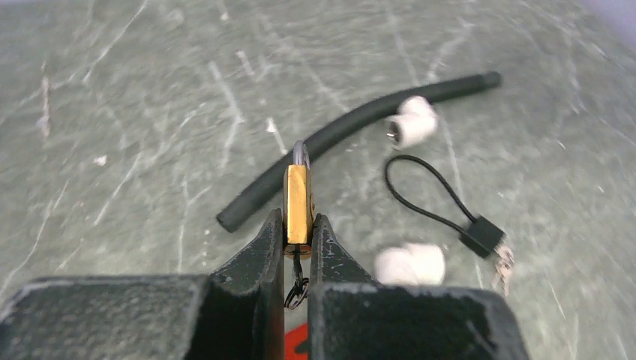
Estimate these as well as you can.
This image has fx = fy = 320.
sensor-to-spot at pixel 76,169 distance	32 cm.
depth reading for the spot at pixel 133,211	31 cm.
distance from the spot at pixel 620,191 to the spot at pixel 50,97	67 cm.
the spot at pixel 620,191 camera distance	39 cm.
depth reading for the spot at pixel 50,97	35 cm.
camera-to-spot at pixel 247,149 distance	35 cm.
